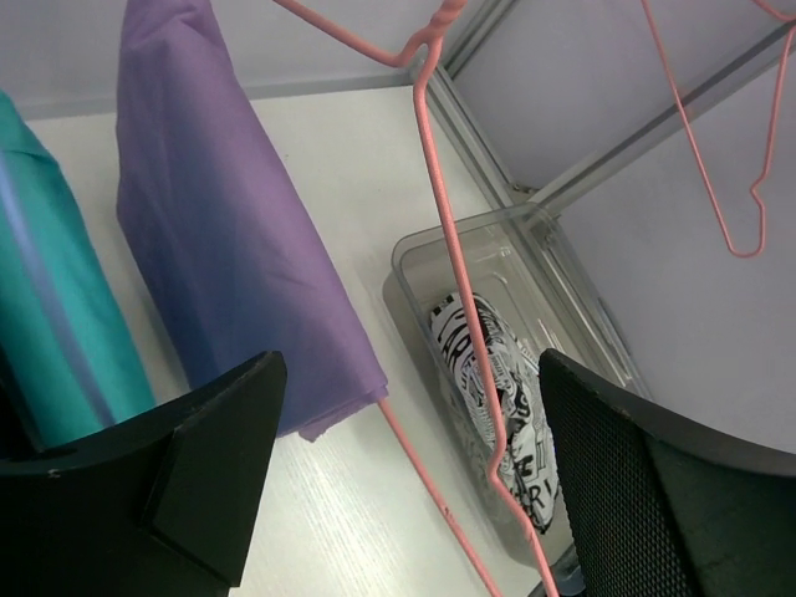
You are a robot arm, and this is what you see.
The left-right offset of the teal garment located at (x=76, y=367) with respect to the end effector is 13 centimetres to the left.
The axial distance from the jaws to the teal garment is 2 centimetres.
